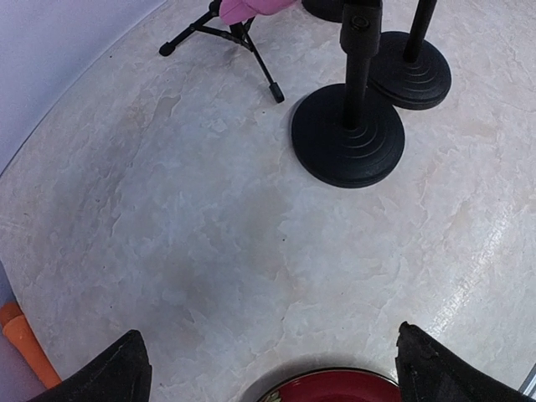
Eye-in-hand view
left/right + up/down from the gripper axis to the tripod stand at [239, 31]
1.4 inches to the left; 5.2 inches up
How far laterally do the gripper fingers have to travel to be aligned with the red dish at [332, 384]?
2.0 inches to the right
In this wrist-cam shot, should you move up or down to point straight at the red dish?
down
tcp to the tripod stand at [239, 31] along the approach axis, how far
approximately 11.9 inches
